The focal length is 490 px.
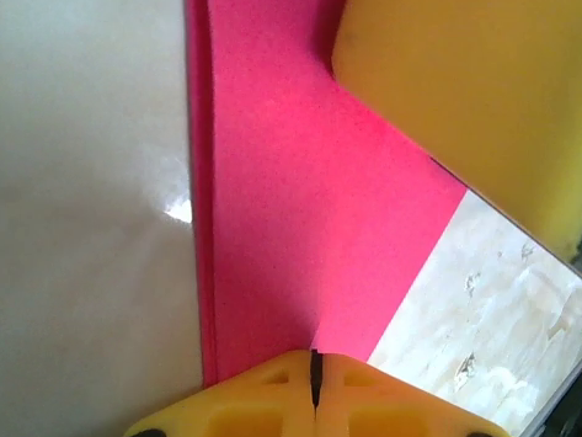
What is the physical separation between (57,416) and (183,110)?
0.137 ft

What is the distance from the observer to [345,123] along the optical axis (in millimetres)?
77

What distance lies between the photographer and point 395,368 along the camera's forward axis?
124 millimetres

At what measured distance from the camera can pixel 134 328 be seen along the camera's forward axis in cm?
6.6

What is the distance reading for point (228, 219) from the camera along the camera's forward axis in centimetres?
6.9

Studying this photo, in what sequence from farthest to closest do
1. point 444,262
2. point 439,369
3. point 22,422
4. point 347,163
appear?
point 439,369 > point 444,262 > point 347,163 > point 22,422

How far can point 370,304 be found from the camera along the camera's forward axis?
10.3 cm

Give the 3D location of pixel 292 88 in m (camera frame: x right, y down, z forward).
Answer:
(0.000, -0.018, 0.067)

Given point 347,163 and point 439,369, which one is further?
point 439,369

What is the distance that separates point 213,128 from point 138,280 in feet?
0.07

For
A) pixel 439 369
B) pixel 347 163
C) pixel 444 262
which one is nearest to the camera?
pixel 347 163

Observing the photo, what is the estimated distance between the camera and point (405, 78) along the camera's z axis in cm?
5.7

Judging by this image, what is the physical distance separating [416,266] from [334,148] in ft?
0.15

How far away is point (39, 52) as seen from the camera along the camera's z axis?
4.7cm

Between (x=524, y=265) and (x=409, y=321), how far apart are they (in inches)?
2.75

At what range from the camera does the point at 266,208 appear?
0.238 ft

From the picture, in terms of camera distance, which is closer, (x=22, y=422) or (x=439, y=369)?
(x=22, y=422)

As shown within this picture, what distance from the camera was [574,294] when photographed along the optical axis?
9.21 inches

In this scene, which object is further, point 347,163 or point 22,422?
point 347,163

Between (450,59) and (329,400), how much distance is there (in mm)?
51

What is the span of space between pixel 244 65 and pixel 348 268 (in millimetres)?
46

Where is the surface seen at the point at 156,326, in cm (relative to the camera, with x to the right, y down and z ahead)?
(-1.8, 1.5, 6.8)

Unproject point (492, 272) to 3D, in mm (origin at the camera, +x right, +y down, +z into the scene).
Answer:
(63, 17, 148)
